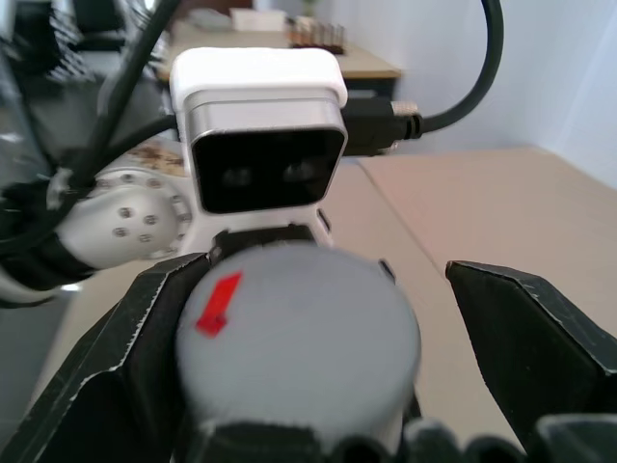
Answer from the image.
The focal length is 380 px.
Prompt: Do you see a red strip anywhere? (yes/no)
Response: yes

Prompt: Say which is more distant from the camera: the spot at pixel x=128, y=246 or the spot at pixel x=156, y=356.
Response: spot at pixel x=128, y=246

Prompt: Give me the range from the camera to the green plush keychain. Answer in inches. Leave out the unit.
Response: not visible

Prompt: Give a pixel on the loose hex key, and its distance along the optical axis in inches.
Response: not visible

